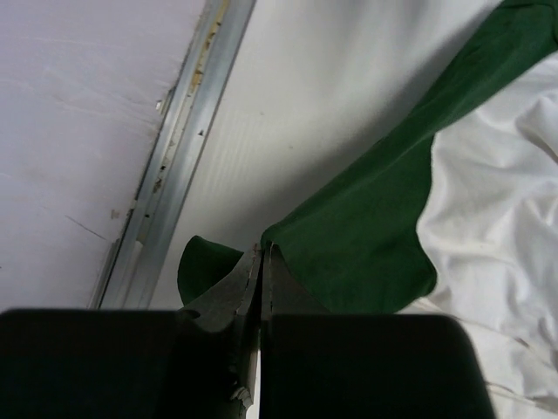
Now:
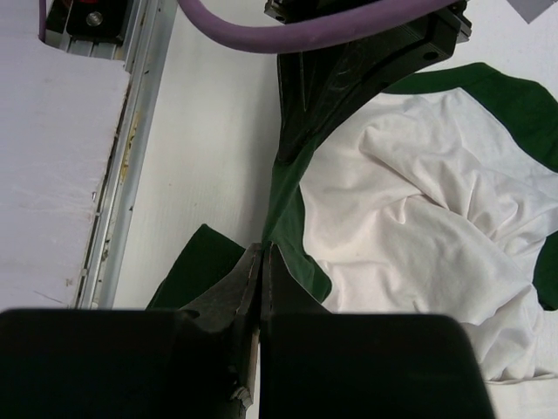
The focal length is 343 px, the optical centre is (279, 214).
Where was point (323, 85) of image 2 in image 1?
moved
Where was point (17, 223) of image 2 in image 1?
[48, 120]
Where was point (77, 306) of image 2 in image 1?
[121, 244]
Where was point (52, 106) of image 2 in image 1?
out of view
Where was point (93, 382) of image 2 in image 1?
on the gripper
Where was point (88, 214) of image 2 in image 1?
[149, 129]
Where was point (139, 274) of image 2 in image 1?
[206, 222]
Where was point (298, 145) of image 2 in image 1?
moved
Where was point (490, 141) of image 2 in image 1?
out of view
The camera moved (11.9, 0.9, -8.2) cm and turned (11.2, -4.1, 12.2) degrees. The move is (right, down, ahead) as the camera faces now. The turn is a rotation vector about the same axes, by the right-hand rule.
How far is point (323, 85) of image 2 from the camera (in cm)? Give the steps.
Match in image 1: it moved, so can't triangulate
Depth ≈ 20.3 cm
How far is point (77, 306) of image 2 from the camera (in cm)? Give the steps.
Match in image 1: (121, 244)
Lens distortion: small
With the camera's turn undone = (121, 244) rotated by (-11.2, 4.1, -12.2) degrees = (160, 343)
Parallax in x = 160 − 77 = 83 px
Pixels from centre = 160 − 279 = -119 px
Depth = (focal length × move right − pixels from centre × move ahead) / parallax = (343 × 11.9 − (-119) × (-8.2)) / 83 = (4081.7 − 975.8) / 83 = 3105.9 / 83 = 37.4 cm
